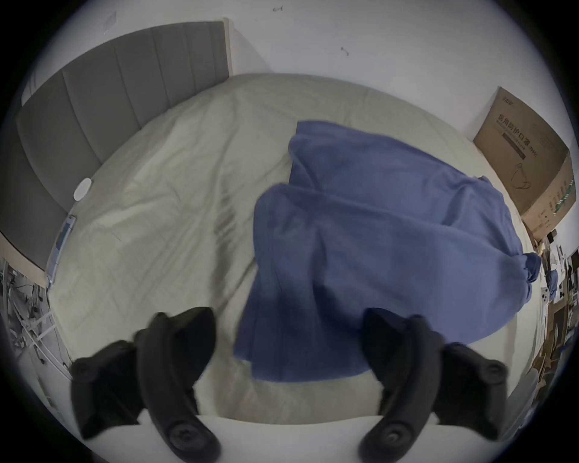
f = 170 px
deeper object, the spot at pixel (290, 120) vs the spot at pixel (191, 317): The spot at pixel (290, 120).
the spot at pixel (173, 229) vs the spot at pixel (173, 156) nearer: The spot at pixel (173, 229).
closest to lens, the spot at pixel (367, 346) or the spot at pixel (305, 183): The spot at pixel (367, 346).
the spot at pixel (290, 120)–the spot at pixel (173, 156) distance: 21.7 centimeters.
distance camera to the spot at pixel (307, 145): 21.7 centimeters.
